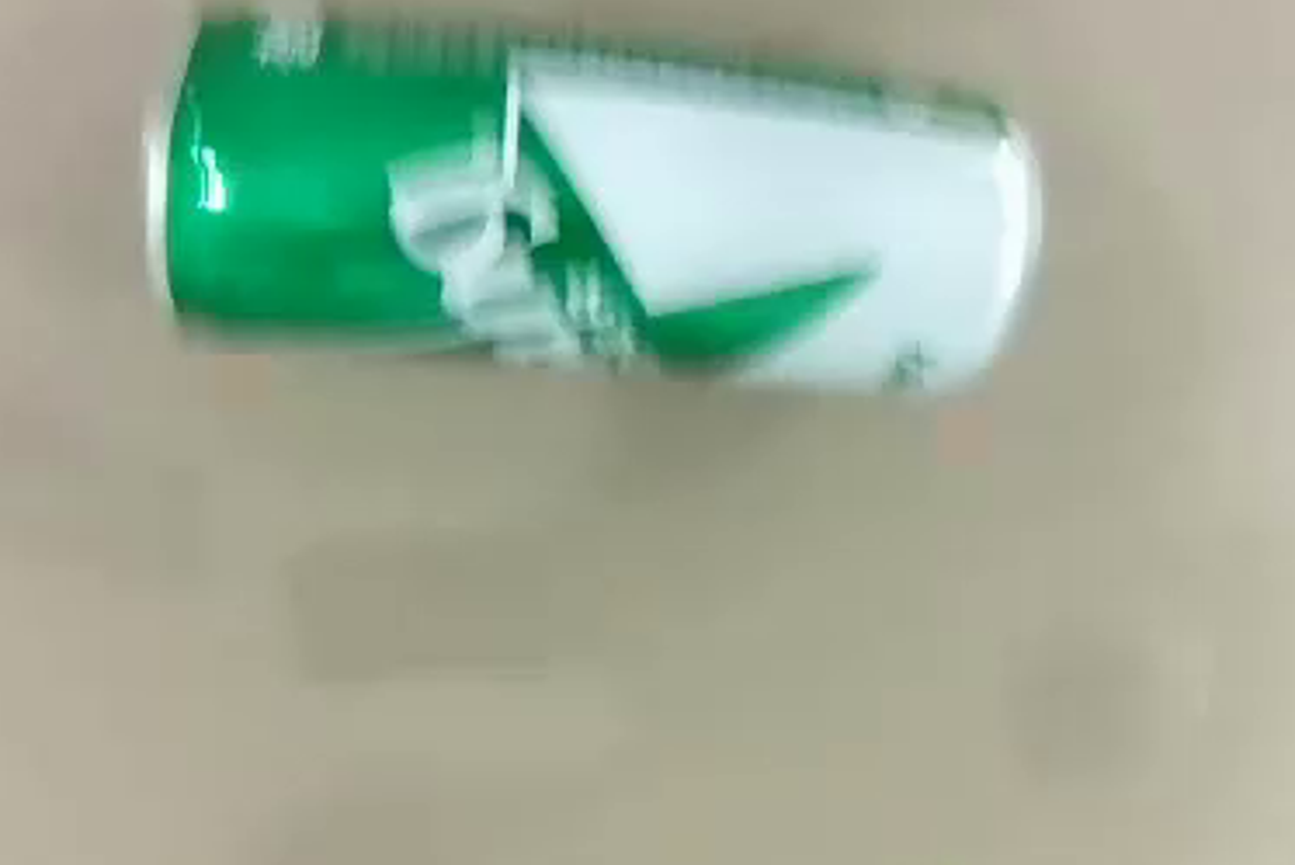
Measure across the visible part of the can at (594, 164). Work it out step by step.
Real size ≈ 4.7 cm
Edge pixels: (576, 365), (605, 46)
Size in pixels = √((605 - 576)² + (365 - 46)²) = 320 px
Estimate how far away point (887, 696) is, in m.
0.267
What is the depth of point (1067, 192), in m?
0.232
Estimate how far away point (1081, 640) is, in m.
0.269
